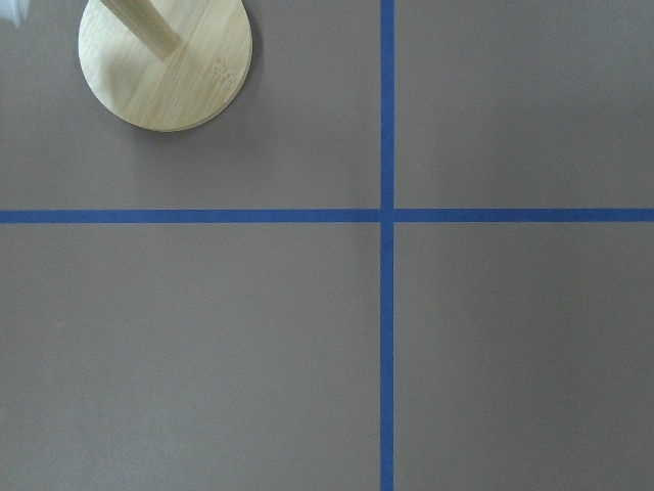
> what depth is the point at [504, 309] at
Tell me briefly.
The camera is 35.8 centimetres from the point at [504, 309].
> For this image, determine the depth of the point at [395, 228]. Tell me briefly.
It's roughly 35.8 centimetres from the lens.
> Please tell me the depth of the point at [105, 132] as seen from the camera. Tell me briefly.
That's 36.1 centimetres.
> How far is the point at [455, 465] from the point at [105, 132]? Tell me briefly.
About 36.8 centimetres, straight-line.
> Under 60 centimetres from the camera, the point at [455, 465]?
yes
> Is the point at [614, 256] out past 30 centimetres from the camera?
yes
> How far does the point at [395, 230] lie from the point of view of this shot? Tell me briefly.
Maybe 35.8 centimetres.
